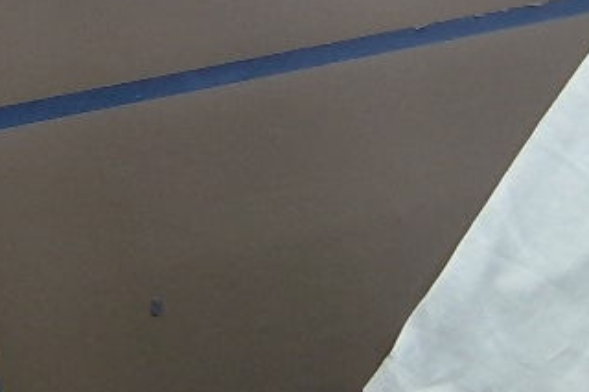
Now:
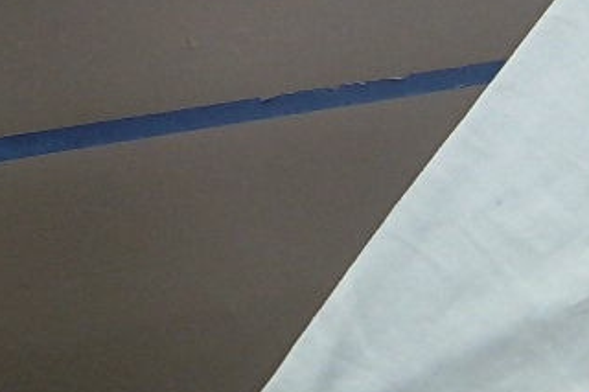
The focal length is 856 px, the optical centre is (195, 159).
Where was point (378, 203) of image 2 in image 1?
[526, 117]
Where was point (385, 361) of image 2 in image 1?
[539, 258]
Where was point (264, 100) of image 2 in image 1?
[419, 28]
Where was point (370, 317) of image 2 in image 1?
[524, 219]
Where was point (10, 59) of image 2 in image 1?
[196, 1]
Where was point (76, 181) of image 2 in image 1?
[260, 106]
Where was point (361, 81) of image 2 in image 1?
[506, 8]
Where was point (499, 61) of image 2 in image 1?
out of view
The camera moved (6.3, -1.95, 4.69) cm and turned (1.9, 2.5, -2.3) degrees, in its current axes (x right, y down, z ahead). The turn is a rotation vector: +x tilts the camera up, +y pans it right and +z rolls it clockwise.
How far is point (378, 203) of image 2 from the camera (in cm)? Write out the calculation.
Match in image 1: (526, 117)
Lens distortion: small
With the camera's turn undone = (526, 117) rotated by (-1.9, -2.5, 2.3) degrees = (484, 158)
Parallax in x = 484 - 378 = 106 px
Pixels from centre = 484 - 195 = 289 px
Depth = (focal length * move right - pixels from centre * move ahead) / parallax = (856 * 6.3 - 289 * 4.69) / 106 = (5392.8 - 1355.41) / 106 = 4037.39 / 106 = 38.1 cm
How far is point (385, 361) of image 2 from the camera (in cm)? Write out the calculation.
Match in image 1: (539, 258)
Lens distortion: small
With the camera's turn undone = (539, 258) rotated by (-1.9, -2.5, 2.3) degrees = (493, 298)
Parallax in x = 493 - 385 = 108 px
Pixels from centre = 493 - 195 = 298 px
Depth = (focal length * move right - pixels from centre * move ahead) / parallax = (856 * 6.3 - 298 * 4.69) / 108 = (5392.8 - 1397.62) / 108 = 3995.18 / 108 = 37.0 cm
